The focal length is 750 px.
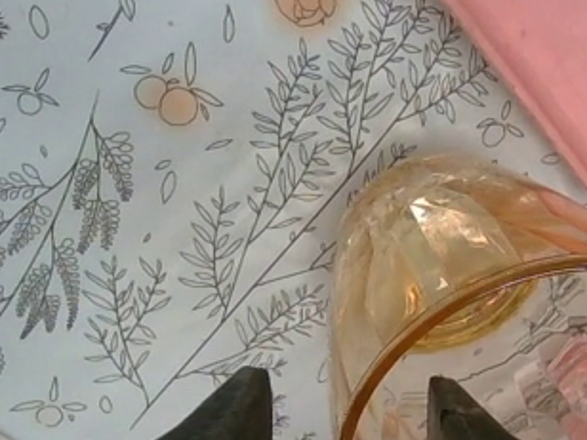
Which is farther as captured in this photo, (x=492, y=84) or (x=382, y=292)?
(x=492, y=84)

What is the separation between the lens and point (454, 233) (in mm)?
145

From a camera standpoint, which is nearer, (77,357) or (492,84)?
(492,84)

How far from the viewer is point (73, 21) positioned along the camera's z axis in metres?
0.188

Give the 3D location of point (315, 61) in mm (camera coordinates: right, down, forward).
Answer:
(6, -40, 196)

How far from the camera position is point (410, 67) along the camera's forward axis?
199 mm

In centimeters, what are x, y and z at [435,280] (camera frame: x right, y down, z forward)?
(2.6, 1.1, 13.3)

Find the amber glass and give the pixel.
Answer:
(540, 351)

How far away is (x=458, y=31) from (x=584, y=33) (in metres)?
0.033

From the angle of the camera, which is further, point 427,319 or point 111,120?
point 111,120

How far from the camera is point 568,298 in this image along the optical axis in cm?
23.1

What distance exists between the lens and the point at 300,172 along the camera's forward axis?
8.18 inches

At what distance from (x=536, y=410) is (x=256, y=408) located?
15.0cm

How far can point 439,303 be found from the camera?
0.124 metres

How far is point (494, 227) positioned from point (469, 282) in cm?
2.0

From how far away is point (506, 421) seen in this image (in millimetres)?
246

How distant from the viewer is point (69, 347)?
0.223 metres

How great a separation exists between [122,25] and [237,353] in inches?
3.93
